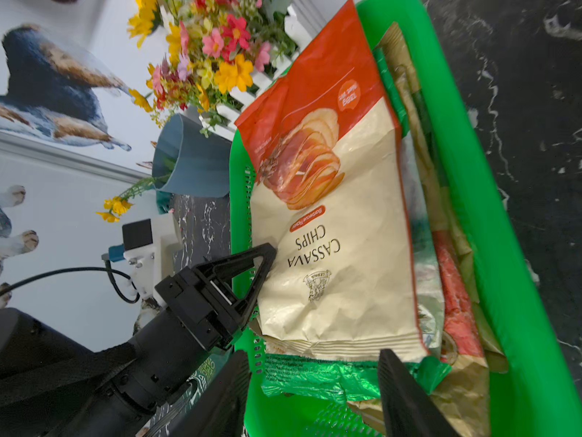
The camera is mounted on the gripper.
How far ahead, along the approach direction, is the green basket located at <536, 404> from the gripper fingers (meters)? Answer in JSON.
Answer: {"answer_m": 0.010}
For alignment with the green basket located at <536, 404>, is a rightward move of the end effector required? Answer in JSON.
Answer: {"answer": true}
